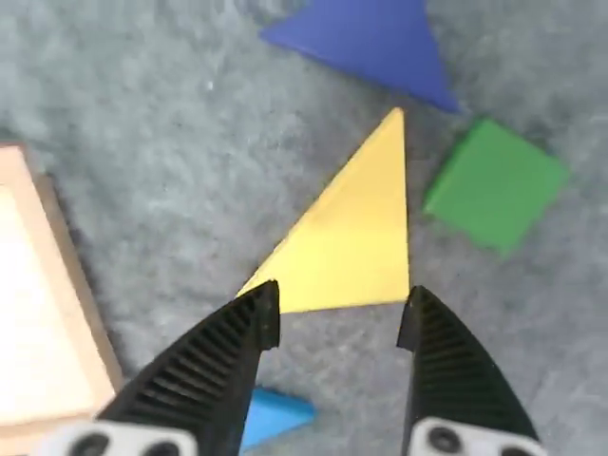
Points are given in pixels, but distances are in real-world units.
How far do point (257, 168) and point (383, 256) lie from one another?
55mm

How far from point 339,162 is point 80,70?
9.4cm

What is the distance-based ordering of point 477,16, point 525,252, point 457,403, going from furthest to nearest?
point 525,252 > point 477,16 > point 457,403

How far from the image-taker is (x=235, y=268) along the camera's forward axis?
16.7cm

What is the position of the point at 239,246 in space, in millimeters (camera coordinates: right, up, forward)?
(-23, -9, 164)

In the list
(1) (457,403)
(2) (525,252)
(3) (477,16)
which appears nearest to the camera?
(1) (457,403)

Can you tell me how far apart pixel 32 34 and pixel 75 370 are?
0.426ft

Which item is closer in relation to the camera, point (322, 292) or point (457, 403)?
point (457, 403)

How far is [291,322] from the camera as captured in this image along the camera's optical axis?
0.172m

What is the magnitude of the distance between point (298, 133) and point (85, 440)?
110mm

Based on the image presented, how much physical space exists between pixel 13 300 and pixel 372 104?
0.517 ft

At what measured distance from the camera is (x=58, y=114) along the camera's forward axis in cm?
15.2

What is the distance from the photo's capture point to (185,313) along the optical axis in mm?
172

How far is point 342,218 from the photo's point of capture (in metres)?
0.153

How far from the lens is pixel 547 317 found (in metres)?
0.167

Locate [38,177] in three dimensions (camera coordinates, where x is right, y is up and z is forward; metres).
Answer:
(-0.093, 0.016, 0.154)

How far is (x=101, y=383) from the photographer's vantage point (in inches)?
6.77

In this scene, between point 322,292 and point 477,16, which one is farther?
point 322,292

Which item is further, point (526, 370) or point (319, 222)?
point (526, 370)

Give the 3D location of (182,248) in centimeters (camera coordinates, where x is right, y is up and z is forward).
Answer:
(-4.5, -1.0, 16.5)

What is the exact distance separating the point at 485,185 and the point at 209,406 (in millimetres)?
113

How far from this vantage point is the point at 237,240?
164 millimetres

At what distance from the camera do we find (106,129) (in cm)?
15.4
